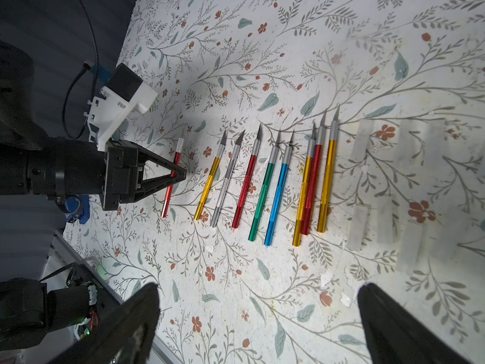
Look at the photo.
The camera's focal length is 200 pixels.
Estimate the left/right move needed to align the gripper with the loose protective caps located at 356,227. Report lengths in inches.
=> right 3.5in
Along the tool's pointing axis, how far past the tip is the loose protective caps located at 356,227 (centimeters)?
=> 9.4cm
